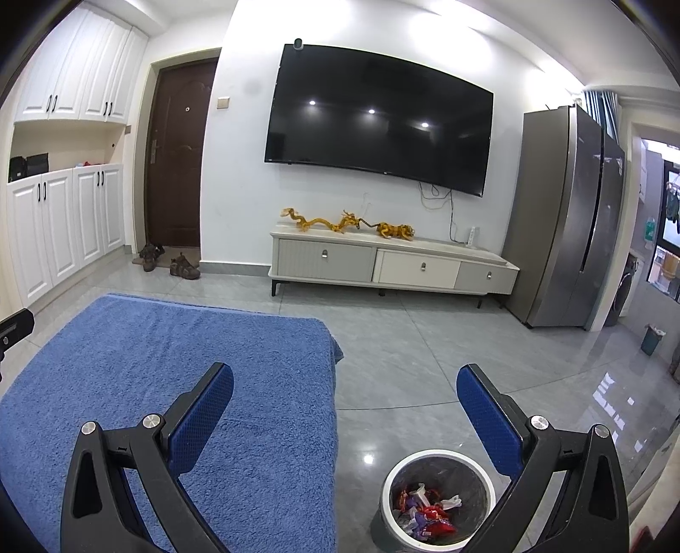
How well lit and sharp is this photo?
The room is brightly lit and the picture is mostly clear, with fisheye distortion and dark corners.
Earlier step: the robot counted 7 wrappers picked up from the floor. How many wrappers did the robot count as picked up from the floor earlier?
It counted 7 wrappers.
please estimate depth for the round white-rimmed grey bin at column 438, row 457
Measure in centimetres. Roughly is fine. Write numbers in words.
Forty-seven centimetres.
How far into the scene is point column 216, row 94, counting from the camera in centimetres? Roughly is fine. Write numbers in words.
One hundred twenty-seven centimetres.
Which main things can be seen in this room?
A wall-mounted TV, a low cabinet, a fridge, a door, white cupboards, shoes, a blue fluffy covering and a bin are in view.
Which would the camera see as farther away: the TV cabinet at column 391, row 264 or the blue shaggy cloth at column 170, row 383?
The TV cabinet.
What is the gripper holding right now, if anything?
Nothing, it is empty
